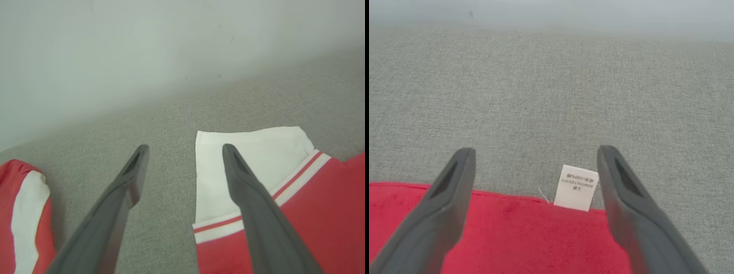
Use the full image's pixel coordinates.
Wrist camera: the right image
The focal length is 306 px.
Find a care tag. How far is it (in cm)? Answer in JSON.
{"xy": [576, 188], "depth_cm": 22.9}
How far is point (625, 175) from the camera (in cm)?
9.5
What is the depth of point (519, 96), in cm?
28.0
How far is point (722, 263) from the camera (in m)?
0.206
